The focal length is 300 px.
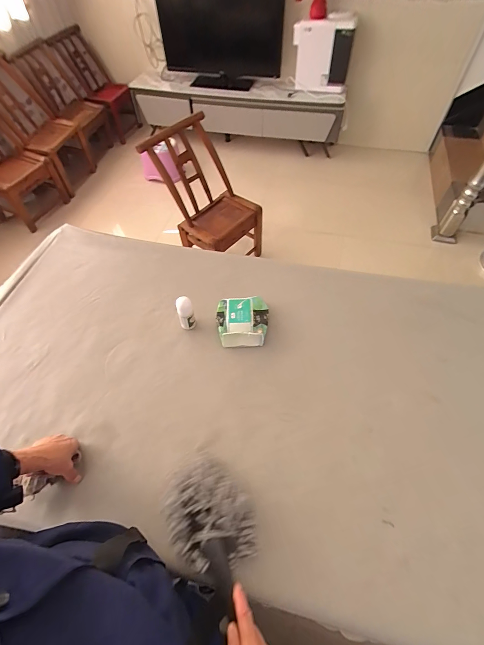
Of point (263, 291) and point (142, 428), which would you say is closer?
point (142, 428)

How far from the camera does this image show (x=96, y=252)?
1.004 meters

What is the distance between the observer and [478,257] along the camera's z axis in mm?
2047

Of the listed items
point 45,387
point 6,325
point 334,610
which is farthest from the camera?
point 6,325

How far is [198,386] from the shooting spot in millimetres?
710

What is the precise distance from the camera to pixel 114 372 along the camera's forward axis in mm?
740

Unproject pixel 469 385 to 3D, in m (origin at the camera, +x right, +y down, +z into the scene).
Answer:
(0.497, 0.137, 0.664)

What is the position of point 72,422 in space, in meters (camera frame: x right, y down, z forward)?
(-0.375, 0.221, 0.672)

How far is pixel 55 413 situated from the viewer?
687mm

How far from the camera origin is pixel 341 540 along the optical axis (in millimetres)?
528

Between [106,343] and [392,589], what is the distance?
763mm

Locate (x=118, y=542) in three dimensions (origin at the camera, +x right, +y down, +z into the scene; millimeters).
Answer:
(-160, 285, 392)

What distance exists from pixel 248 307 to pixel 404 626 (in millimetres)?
634

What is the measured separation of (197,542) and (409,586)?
13.91 inches

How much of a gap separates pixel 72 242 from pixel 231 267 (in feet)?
1.824

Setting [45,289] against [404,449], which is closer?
[404,449]

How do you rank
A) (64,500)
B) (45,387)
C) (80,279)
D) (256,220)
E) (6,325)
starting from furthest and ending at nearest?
(256,220) → (80,279) → (6,325) → (45,387) → (64,500)

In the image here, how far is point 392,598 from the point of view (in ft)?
1.610

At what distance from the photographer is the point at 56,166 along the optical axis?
218.2 cm

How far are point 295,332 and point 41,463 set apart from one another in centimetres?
58.8

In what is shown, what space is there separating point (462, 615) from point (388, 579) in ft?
0.354

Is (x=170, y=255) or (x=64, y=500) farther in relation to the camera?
(x=170, y=255)

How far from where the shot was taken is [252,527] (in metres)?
0.523
